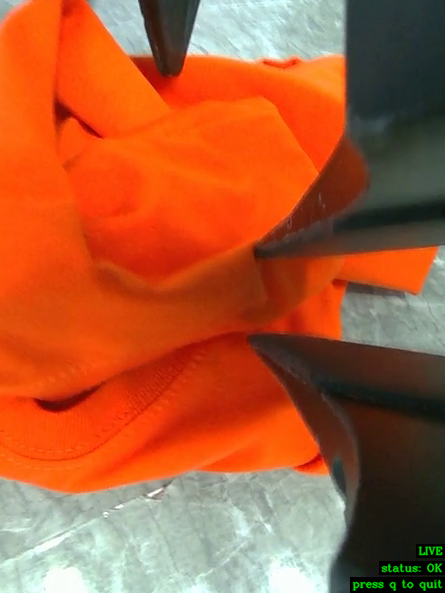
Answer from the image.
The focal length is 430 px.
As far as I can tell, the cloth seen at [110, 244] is 124 mm from the camera.
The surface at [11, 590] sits 140 mm from the camera.
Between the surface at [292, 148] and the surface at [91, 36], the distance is 86 mm.
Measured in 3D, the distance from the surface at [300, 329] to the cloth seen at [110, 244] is 93 mm.
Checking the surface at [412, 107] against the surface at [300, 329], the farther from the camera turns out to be the surface at [300, 329].
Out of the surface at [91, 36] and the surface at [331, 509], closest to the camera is the surface at [91, 36].
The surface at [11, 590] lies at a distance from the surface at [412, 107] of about 175 mm.
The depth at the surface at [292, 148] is 171 mm.
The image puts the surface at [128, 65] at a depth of 159 mm.
